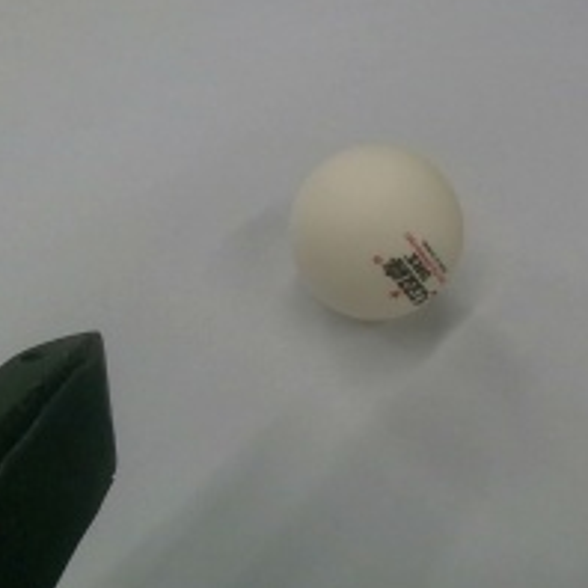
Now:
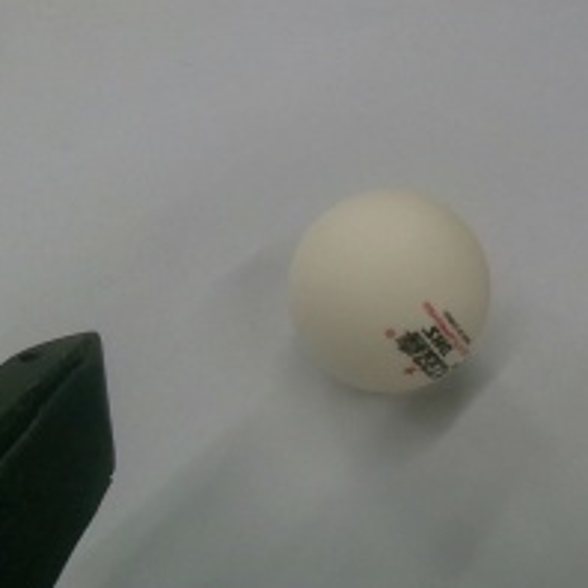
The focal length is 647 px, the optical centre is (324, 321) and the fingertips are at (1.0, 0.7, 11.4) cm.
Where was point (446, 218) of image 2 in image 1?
[425, 167]
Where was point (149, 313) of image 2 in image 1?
[162, 269]
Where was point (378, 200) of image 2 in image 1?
[365, 152]
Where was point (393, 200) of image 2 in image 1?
[378, 152]
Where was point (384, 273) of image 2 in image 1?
[371, 210]
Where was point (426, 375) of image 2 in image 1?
[408, 299]
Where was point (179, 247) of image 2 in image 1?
[187, 212]
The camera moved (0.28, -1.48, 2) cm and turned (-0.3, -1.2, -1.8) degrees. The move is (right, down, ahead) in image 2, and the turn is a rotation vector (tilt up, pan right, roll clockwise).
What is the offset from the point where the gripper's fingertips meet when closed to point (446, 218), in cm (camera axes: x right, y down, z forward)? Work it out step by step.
In image 1: (425, 167)
Lens distortion: small
With the camera's turn undone = (425, 167) rotated by (0.3, 1.2, 1.8) degrees = (444, 166)
Disparity in y = 166 - 218 = -52 px
Pixels from centre = 166 - 321 = -155 px
Depth = (focal length · move down - pixels from centre · move ahead) / disparity = (647 · (-1.48) - (-155) · 2) / (-52) = (-957.56 - (-310)) / (-52) = -647.56 / (-52) = 12.5 cm
Right of the camera = (x - centre x) · depth / focal length = (446 - 324) · 12.5 / 647 = 2.4 cm
Down from the camera = (y - centre y) · depth / focal length = (218 - 321) · 12.5 / 647 = -2.0 cm
Offset = (right, down, depth) - fingertips = (2.4, -2.0, 12.5) - (1.0, 0.7, 11.4) = (1.4, -2.7, 1.1) cm
If I closed now, would that point be between the fingertips? no
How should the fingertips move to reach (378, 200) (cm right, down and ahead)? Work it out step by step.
In image 1: (365, 152)
Lens distortion: small
With the camera's turn undone = (365, 152) rotated by (0.3, 1.2, 1.8) degrees = (384, 150)
Disparity in y = 150 - 200 = -50 px
Pixels from centre = 150 - 321 = -171 px
Depth = (focal length · move down - pixels from centre · move ahead) / disparity = (647 · (-1.48) - (-171) · 2) / (-50) = (-957.56 - (-342)) / (-50) = -615.56 / (-50) = 12.3 cm
Right of the camera = (x - centre x) · depth / focal length = (378 - 324) · 12.3 / 647 = 1.0 cm
Down from the camera = (y - centre y) · depth / focal length = (200 - 321) · 12.3 / 647 = -2.3 cm
Offset = (right, down, depth) - fingertips = (1.0, -2.3, 12.3) - (1.0, 0.7, 11.4) = (0.0, -3.0, 0.9) cm
If I closed now, would that point be between the fingertips? no
